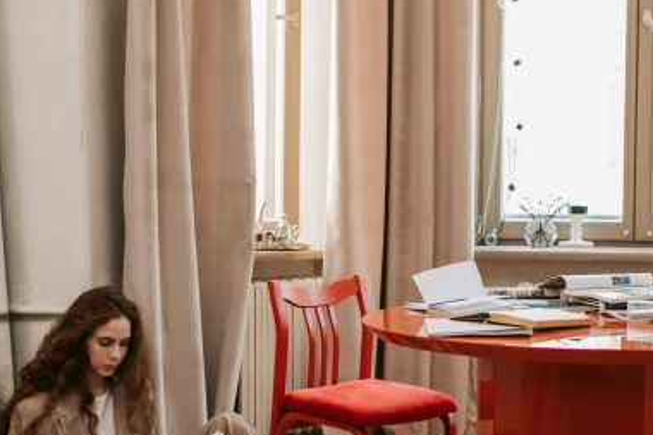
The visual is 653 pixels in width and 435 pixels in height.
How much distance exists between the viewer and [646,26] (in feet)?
13.3

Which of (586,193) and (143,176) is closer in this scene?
(143,176)

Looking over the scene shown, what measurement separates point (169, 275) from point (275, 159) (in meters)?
1.00

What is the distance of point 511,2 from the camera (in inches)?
165

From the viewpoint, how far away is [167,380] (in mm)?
3326

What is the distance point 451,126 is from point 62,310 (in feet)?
4.97

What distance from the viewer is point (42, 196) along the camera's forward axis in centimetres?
307

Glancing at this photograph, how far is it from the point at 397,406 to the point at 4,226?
1133mm

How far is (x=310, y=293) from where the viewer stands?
10.8 ft

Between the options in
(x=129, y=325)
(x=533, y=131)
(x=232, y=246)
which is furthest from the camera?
(x=533, y=131)

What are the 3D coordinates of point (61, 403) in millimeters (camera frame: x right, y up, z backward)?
(-629, -440, -2756)

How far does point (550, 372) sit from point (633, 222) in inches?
72.5

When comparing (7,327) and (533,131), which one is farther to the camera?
(533,131)

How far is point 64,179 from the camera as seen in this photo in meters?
3.05

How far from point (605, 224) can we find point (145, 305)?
1.76m

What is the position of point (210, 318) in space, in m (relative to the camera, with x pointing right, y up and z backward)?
(-0.35, -0.31, -3.54)

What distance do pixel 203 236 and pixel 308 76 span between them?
87cm

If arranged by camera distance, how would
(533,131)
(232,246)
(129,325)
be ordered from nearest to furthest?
(129,325)
(232,246)
(533,131)

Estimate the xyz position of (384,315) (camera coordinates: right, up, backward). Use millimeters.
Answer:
(134, -228, -2700)

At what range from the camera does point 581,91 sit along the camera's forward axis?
4.15 m

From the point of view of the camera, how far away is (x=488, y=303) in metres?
2.60

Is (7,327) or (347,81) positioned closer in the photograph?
(7,327)

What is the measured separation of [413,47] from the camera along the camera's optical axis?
394 cm
